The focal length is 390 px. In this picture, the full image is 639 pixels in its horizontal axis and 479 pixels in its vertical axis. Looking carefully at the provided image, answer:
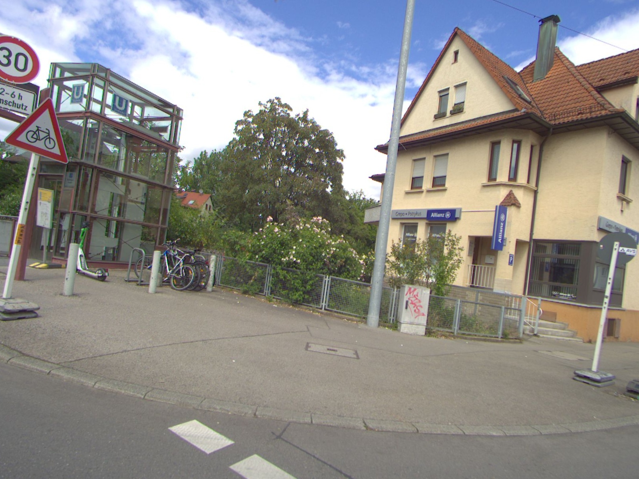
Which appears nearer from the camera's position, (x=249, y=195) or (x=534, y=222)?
(x=534, y=222)

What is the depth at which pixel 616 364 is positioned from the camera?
10049mm

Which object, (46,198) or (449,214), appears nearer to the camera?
(46,198)

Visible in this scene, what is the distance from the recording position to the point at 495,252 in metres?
16.6

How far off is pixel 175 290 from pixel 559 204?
13.7 metres

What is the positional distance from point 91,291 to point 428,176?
14.7 metres

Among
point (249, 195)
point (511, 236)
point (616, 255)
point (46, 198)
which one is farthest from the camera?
point (249, 195)

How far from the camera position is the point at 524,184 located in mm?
14855

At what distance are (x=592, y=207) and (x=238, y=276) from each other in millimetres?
12357

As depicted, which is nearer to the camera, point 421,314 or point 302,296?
point 421,314

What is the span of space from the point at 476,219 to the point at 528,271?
275cm

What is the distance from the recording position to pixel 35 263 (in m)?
9.77

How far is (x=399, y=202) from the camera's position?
762 inches

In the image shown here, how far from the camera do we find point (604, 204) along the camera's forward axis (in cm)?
1377

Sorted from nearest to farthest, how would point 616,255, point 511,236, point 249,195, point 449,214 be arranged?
point 616,255
point 511,236
point 449,214
point 249,195

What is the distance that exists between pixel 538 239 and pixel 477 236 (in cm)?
225

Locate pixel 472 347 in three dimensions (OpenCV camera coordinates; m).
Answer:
(3.42, 2.33, 8.76)

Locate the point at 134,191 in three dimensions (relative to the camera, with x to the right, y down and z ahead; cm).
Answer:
(-535, -133, 1146)

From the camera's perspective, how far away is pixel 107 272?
28.3 ft

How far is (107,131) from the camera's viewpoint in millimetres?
11887

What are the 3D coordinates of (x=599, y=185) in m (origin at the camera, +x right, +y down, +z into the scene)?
(9.76, -1.82, 13.74)

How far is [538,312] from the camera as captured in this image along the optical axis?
13234 millimetres

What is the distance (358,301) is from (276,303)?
2.32 meters
